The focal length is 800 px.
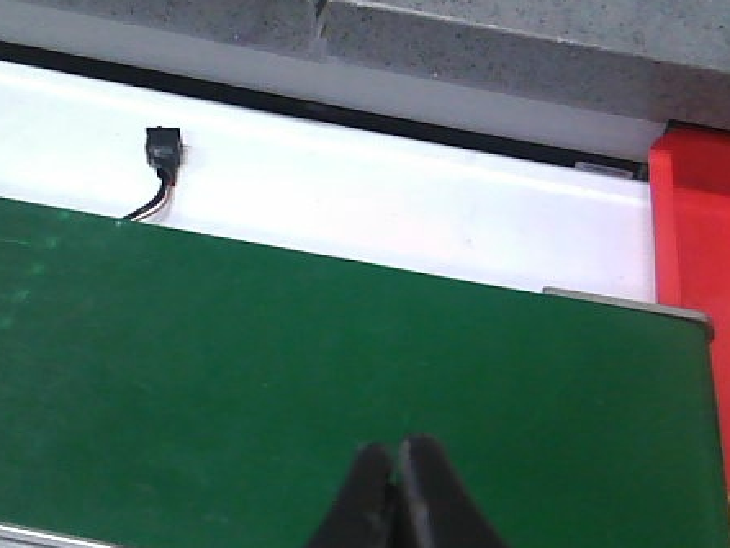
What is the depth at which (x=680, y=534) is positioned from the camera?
11.65 inches

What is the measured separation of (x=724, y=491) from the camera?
311 mm

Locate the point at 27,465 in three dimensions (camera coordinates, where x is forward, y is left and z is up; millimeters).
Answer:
(299, 123, -70)

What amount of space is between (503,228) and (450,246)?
0.123 ft

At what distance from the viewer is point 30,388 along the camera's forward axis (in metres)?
0.319

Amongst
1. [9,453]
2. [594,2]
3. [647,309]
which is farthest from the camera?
[594,2]

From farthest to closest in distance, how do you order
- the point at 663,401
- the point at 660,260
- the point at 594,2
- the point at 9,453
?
the point at 594,2, the point at 660,260, the point at 663,401, the point at 9,453

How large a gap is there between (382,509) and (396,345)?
25.2 centimetres

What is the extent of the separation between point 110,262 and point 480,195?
0.240 metres

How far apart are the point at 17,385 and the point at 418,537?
0.896 feet

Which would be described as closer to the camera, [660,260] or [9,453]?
[9,453]

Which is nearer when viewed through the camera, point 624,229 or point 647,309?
point 647,309

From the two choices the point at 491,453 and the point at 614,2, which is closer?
the point at 491,453

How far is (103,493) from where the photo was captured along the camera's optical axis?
0.294 metres

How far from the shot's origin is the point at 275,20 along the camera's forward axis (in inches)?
18.96

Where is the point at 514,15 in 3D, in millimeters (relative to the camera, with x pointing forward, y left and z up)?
(469, -87, 150)

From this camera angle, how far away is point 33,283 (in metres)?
0.351

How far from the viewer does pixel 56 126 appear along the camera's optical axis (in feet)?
1.718

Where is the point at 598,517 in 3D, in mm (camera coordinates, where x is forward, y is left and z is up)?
(298, -87, -91)

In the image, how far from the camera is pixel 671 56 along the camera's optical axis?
45.3cm

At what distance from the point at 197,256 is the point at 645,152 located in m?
0.304

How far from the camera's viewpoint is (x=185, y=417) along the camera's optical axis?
0.315 meters

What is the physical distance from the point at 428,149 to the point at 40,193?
239 millimetres
